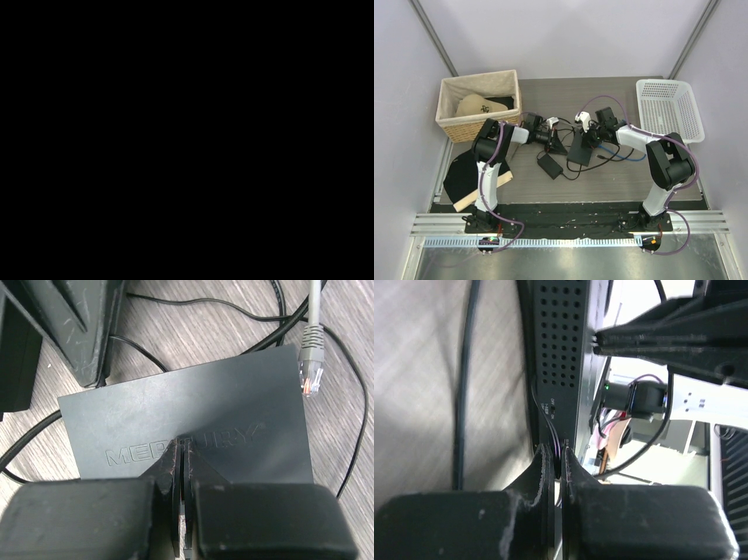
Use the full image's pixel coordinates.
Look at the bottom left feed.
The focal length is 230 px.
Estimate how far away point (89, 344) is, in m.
0.132
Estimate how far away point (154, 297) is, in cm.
16.0
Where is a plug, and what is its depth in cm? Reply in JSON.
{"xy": [310, 368], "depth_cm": 13.9}
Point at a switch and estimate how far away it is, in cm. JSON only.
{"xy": [175, 414], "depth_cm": 13.6}
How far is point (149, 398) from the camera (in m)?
0.137
